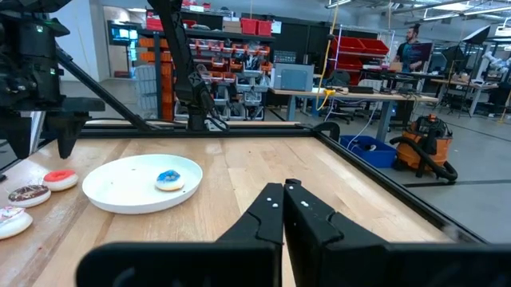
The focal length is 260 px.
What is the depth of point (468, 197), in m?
2.03
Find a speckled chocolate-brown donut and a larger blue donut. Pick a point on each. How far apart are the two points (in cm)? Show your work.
Speckled chocolate-brown donut: at (29, 191), depth ≈ 39.1 cm
Larger blue donut: at (168, 176), depth ≈ 45.4 cm
Gap in the image plane ≈ 19.3 cm
Depth gap = 45.4 − 39.1 = 6.3 cm
Straight-line distance = √(gap in the image plane² + depth gap²) = √(19.3² + 6.3²) = 20.3 cm
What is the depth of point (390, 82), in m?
3.19
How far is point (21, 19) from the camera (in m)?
0.35
